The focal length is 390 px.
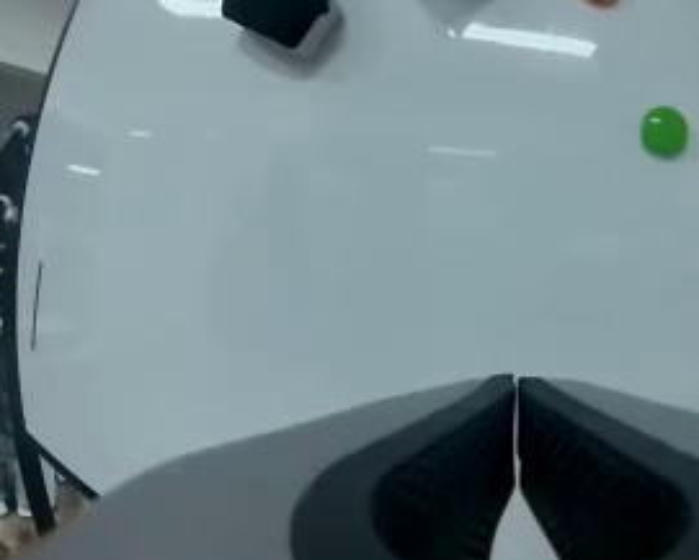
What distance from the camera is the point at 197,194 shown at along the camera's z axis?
37.1 centimetres

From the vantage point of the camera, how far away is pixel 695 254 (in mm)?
167

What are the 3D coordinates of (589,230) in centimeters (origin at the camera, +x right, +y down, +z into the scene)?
(13.9, -2.5, 20.0)

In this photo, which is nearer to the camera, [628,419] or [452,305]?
[628,419]

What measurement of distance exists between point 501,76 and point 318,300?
0.206 meters

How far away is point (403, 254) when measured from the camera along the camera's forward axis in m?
0.265

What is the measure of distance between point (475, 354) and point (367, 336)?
76 mm

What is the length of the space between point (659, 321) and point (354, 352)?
0.663 feet

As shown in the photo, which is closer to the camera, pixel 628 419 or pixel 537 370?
pixel 628 419

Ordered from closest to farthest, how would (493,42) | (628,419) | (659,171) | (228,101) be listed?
(628,419) < (659,171) < (493,42) < (228,101)

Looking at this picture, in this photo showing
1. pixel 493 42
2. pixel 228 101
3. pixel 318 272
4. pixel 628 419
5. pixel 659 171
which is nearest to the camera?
pixel 628 419

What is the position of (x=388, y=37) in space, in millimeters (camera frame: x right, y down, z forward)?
(18, -183, 268)

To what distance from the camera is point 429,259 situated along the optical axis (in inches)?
10.06

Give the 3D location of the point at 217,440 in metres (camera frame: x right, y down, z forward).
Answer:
(-0.121, 0.141, 0.369)

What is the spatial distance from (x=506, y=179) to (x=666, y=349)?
14.7 centimetres

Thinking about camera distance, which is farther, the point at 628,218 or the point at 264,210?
the point at 264,210

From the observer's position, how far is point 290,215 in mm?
314

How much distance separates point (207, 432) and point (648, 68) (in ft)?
1.510

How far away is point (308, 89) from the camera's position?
0.305 meters

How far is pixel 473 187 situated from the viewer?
0.237 metres

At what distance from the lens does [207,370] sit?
1.210 feet

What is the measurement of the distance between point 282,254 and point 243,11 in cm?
20.3

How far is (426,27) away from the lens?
0.823 ft
